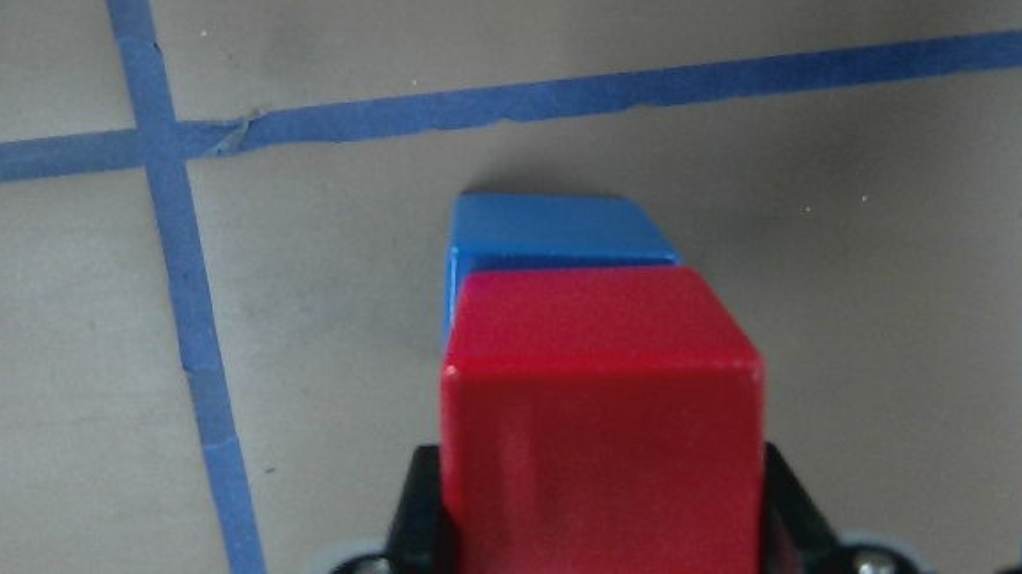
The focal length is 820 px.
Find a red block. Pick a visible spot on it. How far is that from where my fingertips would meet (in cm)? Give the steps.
Where the fingertips would meet: at (593, 488), depth: about 16.0 cm
Red block: at (603, 387), depth: about 12.7 cm
Forward = object depth - fingertip depth = 12.7 - 16.0 = -3.3 cm
Right of the fingertips: about -0.1 cm
Down from the fingertips: about -2.8 cm
Straight-line distance = sqrt(forward^2 + right^2 + down^2) = sqrt((-3.3)^2 + (-0.1)^2 + (-2.8)^2) = 4.3 cm
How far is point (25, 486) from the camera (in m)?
0.226
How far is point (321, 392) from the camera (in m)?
0.225
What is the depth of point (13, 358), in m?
0.217
